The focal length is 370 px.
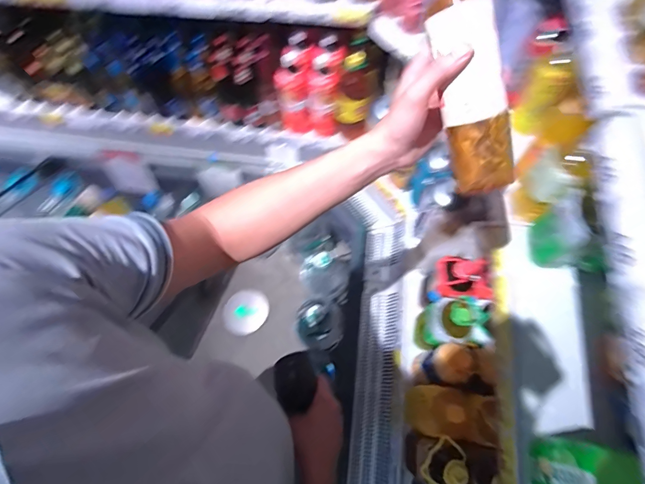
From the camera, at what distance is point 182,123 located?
145.2 centimetres

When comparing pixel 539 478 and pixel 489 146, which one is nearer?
pixel 489 146

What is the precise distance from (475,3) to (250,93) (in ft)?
3.506

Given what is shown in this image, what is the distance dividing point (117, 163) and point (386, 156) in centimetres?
137.7

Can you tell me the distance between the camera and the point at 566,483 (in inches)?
19.62

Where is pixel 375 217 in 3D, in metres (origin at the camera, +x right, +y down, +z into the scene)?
(0.193, -0.088, 1.351)

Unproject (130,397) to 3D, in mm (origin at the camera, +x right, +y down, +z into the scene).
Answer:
(-126, 102, 244)

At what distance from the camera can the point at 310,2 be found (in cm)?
106.2

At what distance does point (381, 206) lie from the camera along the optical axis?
1.330m

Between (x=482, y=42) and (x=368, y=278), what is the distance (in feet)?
3.339

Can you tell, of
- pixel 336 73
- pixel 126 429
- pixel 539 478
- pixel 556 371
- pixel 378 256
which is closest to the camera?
pixel 126 429

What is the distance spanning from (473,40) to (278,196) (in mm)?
248

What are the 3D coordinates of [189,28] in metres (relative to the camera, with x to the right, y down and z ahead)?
(-0.431, -0.693, 1.205)

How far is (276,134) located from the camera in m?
1.407

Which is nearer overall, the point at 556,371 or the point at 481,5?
the point at 481,5

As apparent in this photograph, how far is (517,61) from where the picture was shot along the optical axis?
778mm

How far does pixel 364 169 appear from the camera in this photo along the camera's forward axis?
16.23 inches

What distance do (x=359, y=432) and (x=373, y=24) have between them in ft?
3.925

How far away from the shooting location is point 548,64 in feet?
2.354

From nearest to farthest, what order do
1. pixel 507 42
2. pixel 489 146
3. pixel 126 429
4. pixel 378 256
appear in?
pixel 126 429 → pixel 489 146 → pixel 507 42 → pixel 378 256

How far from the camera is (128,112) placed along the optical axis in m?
1.448

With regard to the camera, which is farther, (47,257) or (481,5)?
(481,5)

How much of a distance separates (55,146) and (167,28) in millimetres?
702
